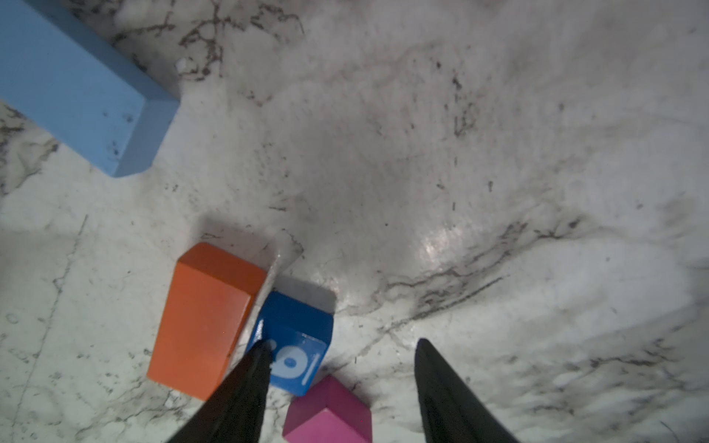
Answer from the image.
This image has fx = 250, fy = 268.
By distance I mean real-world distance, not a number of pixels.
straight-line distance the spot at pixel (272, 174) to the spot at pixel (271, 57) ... 4 centimetres
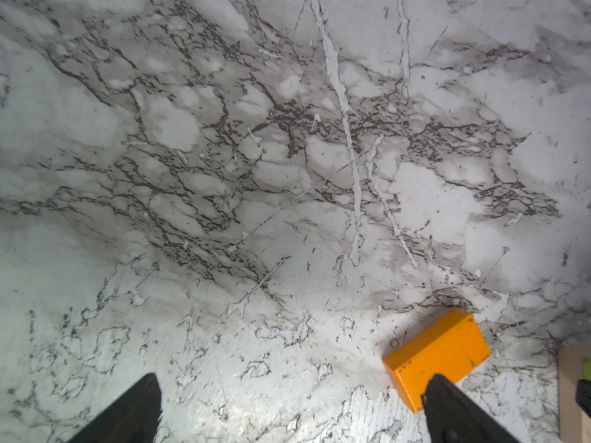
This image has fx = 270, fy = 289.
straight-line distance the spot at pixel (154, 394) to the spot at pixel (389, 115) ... 18 centimetres
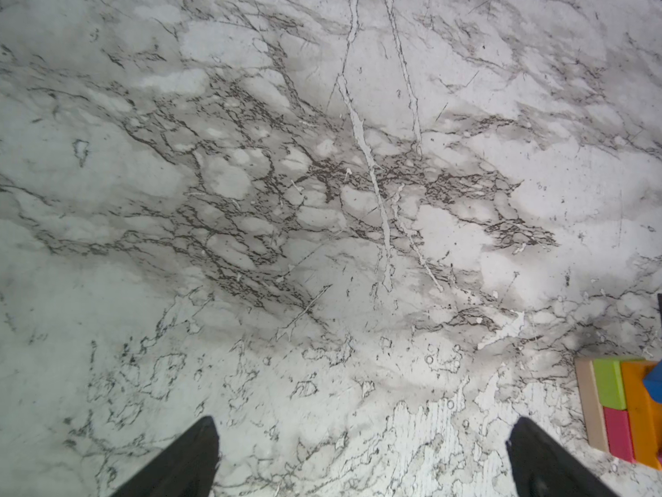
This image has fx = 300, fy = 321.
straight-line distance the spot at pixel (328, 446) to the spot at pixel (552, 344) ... 18 centimetres
